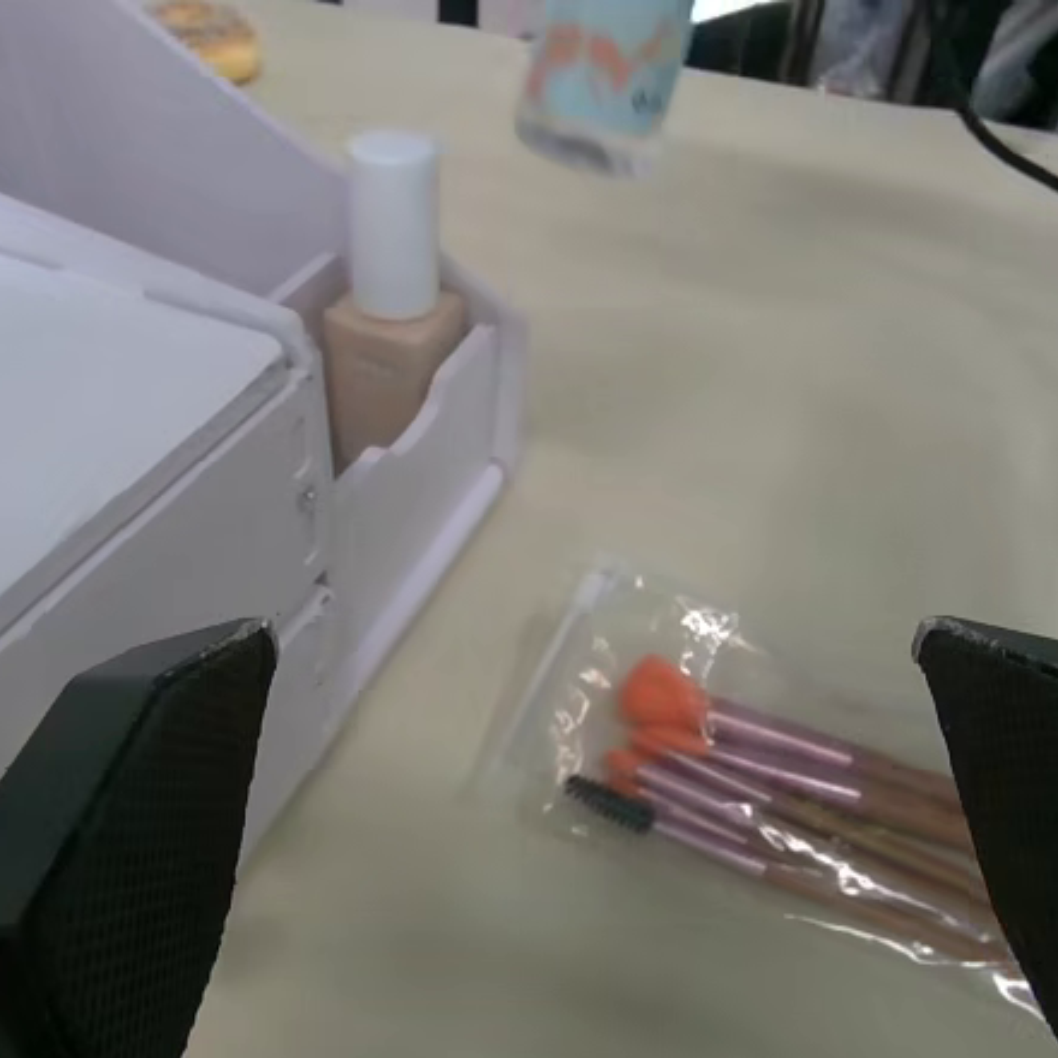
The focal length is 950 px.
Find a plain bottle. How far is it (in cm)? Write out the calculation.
Location: (397, 325)
Edges: (342, 300), (462, 300)
Span in pixels = 462 - 342 = 120 px
Actual span: about 3.4 cm
Depth = focal length * actual span / span in pixels = 950 * 3.4 / 120 = 26.9 cm
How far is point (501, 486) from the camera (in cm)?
31.0
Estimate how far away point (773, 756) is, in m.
0.251
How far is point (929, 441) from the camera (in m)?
0.362
